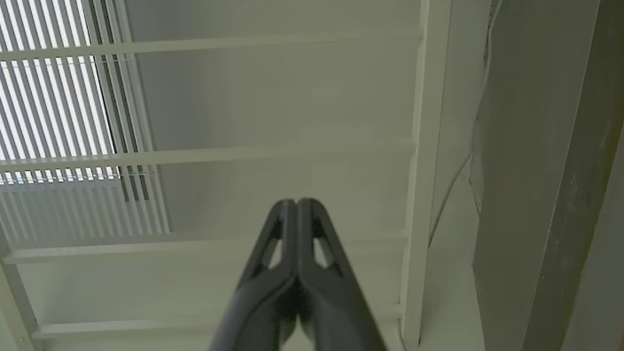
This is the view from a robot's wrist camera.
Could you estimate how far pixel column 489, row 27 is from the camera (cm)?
The z-distance from the camera to pixel column 489, row 27 is 75.5 centimetres.
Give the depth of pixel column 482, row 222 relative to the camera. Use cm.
Measured from the camera, pixel column 482, row 222 is 84.2 centimetres away.
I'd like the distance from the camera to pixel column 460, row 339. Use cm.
The estimated depth of pixel column 460, row 339 from the camera is 100.5 centimetres.
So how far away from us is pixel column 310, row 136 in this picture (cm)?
Relative to the camera, pixel column 310, row 136 sits at a depth of 82.7 centimetres.
